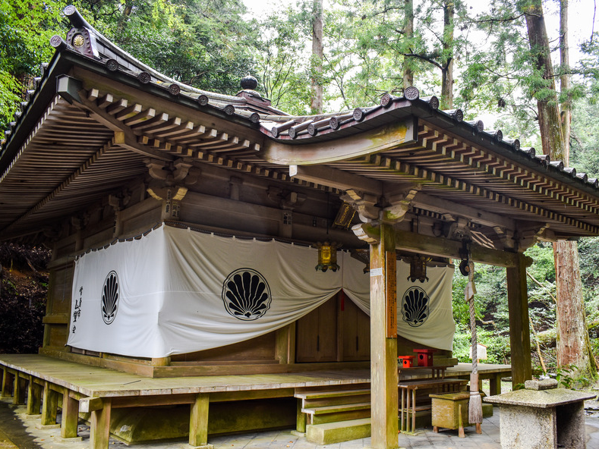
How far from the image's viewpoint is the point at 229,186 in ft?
22.0

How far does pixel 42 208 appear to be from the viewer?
8.28 metres

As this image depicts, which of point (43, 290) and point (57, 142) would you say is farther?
point (43, 290)

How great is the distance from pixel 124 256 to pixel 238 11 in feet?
60.7

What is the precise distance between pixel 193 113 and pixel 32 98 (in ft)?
4.86

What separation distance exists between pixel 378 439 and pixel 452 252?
9.36ft

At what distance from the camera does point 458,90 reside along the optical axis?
1865cm

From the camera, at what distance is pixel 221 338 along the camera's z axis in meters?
6.16

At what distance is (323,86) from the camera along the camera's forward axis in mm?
19247

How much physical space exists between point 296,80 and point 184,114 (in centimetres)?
1611

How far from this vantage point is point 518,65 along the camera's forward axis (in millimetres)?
11495

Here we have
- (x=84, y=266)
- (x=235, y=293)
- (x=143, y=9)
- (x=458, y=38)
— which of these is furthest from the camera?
(x=143, y=9)

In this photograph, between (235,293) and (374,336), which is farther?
(235,293)

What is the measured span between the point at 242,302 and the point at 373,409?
2.27 metres

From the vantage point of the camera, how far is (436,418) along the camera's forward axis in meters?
6.31

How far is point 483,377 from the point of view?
827cm

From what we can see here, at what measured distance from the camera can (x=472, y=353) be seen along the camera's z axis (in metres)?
6.18

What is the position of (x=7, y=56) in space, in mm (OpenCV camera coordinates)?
(-7623, -4401, 12244)

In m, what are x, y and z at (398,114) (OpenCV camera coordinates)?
(0.84, -0.93, 3.85)

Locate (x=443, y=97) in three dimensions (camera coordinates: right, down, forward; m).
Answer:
(4.37, -3.85, 13.83)

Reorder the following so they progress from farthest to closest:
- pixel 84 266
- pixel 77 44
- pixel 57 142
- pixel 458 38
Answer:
pixel 458 38
pixel 84 266
pixel 57 142
pixel 77 44

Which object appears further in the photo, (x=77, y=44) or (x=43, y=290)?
(x=43, y=290)

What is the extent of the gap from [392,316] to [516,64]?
29.7ft
